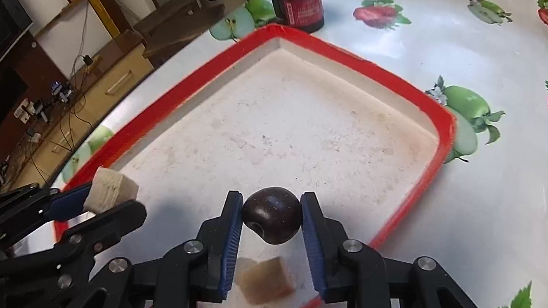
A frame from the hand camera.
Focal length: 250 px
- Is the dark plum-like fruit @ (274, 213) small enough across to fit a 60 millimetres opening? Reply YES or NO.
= YES
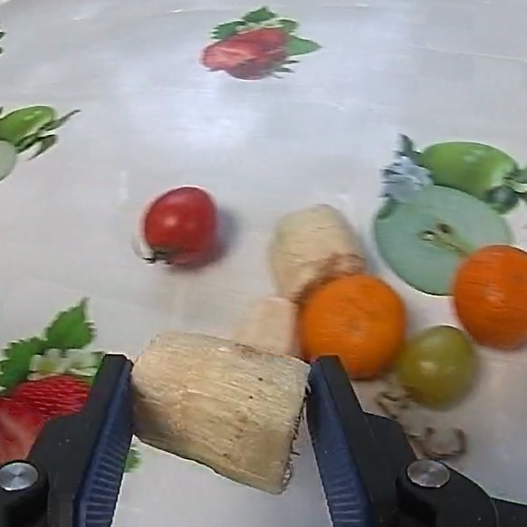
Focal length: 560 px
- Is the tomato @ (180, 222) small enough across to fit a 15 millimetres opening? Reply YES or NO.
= NO
